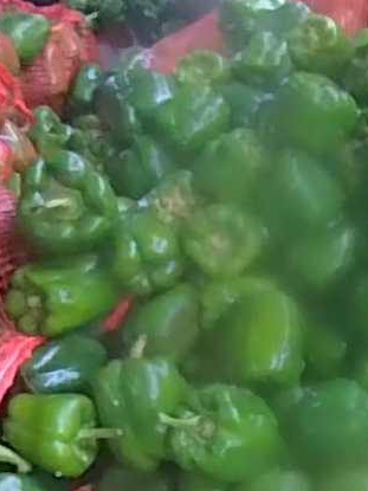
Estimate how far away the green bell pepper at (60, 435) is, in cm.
59.8
